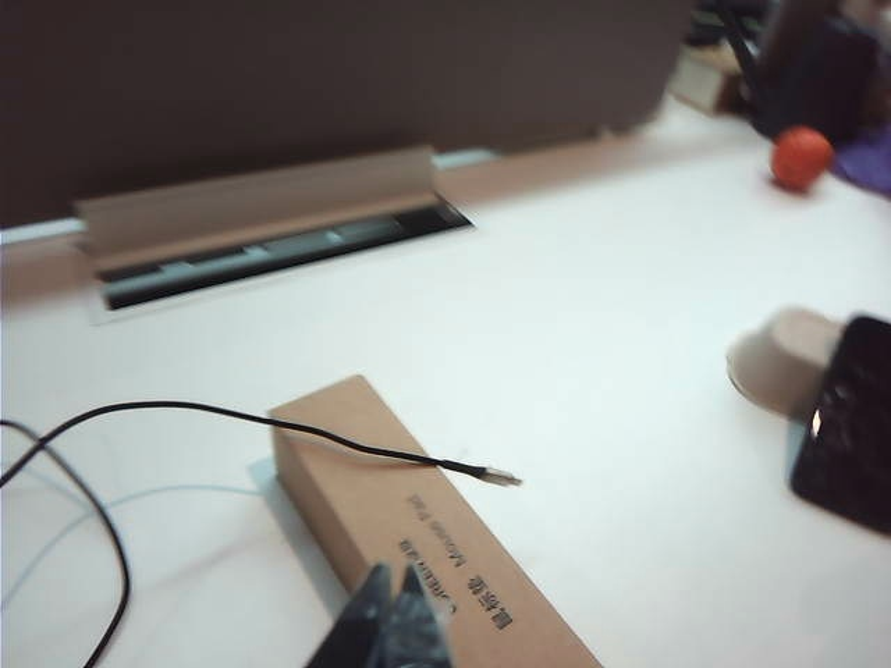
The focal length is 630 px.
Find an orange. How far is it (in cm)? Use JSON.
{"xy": [802, 152], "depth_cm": 83.9}
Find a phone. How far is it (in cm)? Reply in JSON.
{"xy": [842, 465], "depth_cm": 45.9}
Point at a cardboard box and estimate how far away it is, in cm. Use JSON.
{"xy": [372, 508], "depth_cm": 34.5}
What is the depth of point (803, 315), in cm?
55.1
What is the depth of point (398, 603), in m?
0.089
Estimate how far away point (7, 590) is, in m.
0.356
